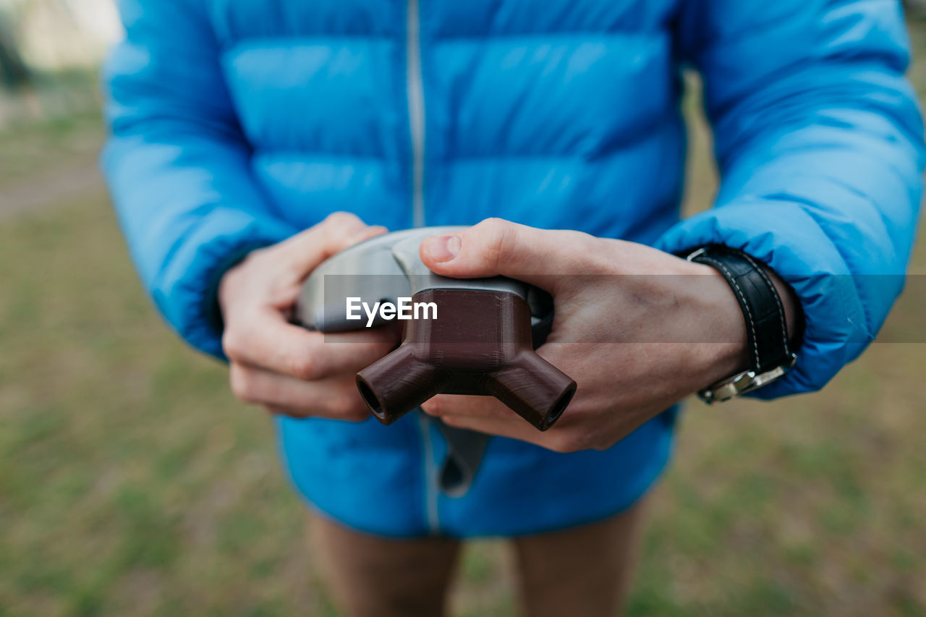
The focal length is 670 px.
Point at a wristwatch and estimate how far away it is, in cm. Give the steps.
Location: (756, 320)
Edges: (739, 250), (761, 385)
Size in pixels = √((761 - 739)² + (385 - 250)²) = 137 px
Actual size ≈ 6.3 cm
Depth = focal length × actual size / size in pixels = 670 × 6.3 / 137 = 30.8 cm
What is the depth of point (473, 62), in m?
0.386
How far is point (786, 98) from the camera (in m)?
0.370
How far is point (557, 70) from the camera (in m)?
0.382
